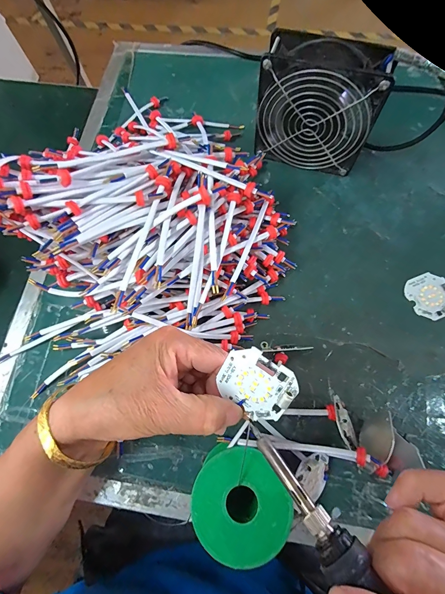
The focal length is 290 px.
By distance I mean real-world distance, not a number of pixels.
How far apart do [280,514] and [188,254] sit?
0.702 feet

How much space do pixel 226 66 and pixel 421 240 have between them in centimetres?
36.5

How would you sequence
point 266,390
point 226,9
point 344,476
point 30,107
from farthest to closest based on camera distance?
point 226,9 > point 30,107 > point 344,476 > point 266,390

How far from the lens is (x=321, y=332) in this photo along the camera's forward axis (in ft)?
0.989

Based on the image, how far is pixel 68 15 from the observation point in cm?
168.5

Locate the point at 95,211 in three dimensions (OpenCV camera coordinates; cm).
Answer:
(-10.5, -7.1, 24.3)

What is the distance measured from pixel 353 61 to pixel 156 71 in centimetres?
30.4

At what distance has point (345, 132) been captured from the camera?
0.996 ft

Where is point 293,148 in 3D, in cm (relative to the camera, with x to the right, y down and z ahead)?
(8.3, -17.3, 34.1)

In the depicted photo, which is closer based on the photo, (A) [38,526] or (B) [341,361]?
(A) [38,526]

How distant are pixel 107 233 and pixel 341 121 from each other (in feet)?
0.833

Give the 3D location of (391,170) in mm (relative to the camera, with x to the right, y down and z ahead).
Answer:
(208, -156, 360)

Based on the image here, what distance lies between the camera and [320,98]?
0.928 feet

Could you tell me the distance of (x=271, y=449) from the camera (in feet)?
0.563

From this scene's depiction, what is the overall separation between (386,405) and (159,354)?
0.732 ft

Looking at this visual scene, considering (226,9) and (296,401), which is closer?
(296,401)

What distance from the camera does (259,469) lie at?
0.206 meters

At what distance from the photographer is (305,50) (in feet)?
0.892

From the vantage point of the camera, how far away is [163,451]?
0.896ft

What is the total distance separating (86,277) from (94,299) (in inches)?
0.89

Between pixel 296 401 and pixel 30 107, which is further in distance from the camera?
pixel 30 107

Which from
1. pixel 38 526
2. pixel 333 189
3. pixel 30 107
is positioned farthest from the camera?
pixel 30 107

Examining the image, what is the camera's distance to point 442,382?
10.99 inches
